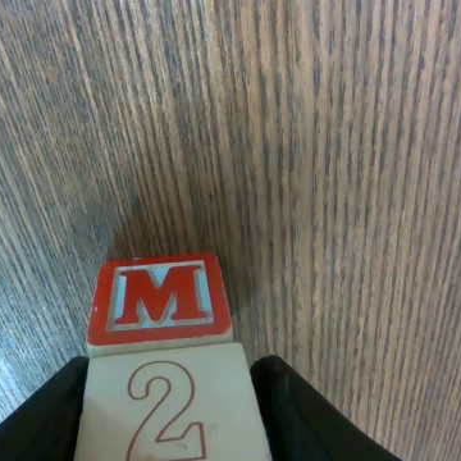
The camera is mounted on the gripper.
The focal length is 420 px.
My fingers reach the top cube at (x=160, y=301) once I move zero centimetres left, two centimetres up and one centimetre forward.
